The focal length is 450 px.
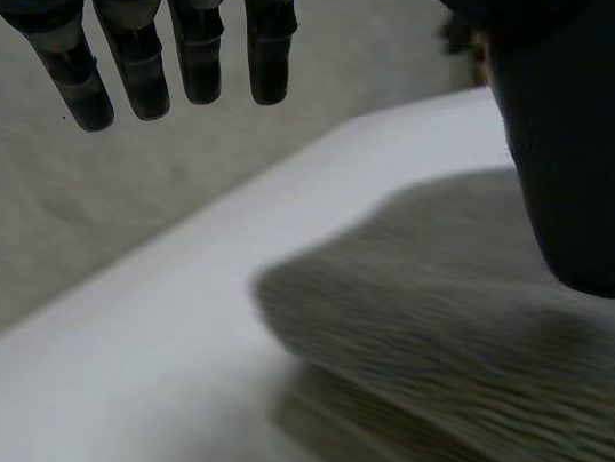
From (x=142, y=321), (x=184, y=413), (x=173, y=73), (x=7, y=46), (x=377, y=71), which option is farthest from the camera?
(x=377, y=71)

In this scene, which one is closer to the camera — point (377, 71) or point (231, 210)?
point (231, 210)

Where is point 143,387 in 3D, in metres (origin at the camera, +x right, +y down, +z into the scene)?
(-0.103, 0.098, 0.273)

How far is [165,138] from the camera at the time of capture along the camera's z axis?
0.66 metres

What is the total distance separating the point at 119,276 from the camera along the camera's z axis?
0.56m

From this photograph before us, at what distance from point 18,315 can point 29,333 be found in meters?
0.07

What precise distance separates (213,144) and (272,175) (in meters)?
0.11

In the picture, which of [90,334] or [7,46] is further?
[7,46]

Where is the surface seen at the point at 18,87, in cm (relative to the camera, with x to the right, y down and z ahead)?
(-35.8, -17.8, 54.3)

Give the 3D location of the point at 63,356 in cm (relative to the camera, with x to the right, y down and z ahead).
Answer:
(-21.7, 11.1, 38.2)

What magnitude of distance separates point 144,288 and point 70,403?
179 millimetres

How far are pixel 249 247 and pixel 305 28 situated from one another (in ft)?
1.77

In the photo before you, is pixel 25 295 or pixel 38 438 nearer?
pixel 38 438

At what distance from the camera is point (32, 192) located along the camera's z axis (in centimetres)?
55.4

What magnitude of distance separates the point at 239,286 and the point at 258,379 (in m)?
0.14

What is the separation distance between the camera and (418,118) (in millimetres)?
693

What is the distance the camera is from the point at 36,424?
0.29m

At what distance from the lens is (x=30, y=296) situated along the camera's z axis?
21.79 inches

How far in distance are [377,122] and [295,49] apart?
0.20 m

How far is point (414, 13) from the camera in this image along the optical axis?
1004mm

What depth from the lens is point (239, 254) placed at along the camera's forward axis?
0.43m

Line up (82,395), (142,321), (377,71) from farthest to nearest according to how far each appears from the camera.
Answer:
(377,71) > (142,321) > (82,395)

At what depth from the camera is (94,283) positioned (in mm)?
578
